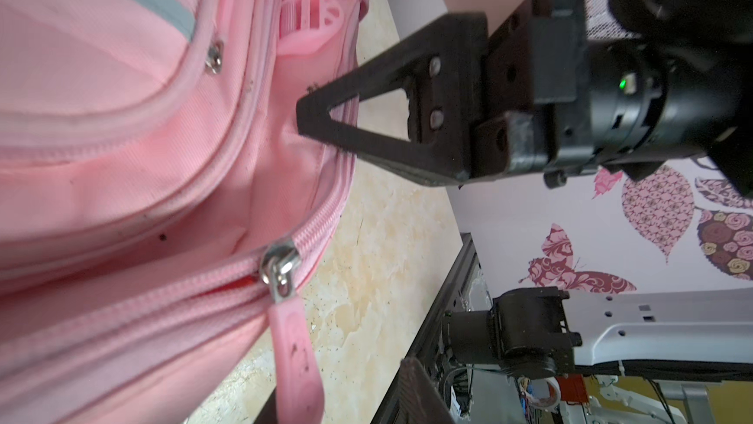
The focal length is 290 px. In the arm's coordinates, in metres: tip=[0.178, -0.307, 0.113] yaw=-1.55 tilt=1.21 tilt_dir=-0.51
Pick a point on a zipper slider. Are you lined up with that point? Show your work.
Zipper slider: at (299, 393)
Where the gripper would land if lowered vertically: (188, 377)
Error right in the picture ≈ -0.028 m, after correcting for the viewing angle (in raw pixels, the point is right of the landing spot)
Error up in the picture ≈ -0.002 m
Picture right, in the arm's axes = (cos(yaw), sin(yaw)) = (cos(-1.55), sin(-1.55)) = (0.021, -1.000)
Picture up, in the arm's axes = (-sin(yaw), cos(yaw)) = (1.000, 0.021)
Move = error right × picture right + error up × picture up = -0.028 × (0.021, -1.000) + (-0.002) × (1.000, 0.021) = (-0.003, 0.028) m
Goal = tip + move = (0.178, -0.307) + (-0.003, 0.028) = (0.175, -0.279) m
Length of the move = √((-0.003)² + 0.028²) = 0.028 m
Lined up (within 0.02 m)? 0.028 ≥ 0.02, so no
